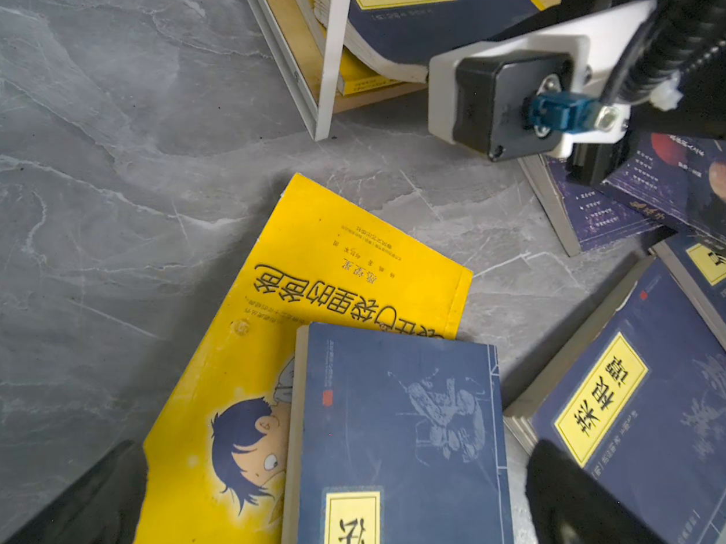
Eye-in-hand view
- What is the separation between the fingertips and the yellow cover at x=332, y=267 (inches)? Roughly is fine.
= 6
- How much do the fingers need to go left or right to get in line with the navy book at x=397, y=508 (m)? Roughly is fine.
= 0.03 right
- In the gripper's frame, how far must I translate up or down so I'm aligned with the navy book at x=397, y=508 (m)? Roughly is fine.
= 0.12 down
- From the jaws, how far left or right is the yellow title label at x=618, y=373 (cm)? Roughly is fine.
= 19 right
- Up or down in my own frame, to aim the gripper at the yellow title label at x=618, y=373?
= down
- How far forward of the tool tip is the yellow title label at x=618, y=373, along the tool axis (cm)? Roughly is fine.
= 13
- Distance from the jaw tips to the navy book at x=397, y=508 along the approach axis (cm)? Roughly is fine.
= 6
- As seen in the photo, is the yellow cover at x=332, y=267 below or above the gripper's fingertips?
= above
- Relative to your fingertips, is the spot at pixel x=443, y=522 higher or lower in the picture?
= lower
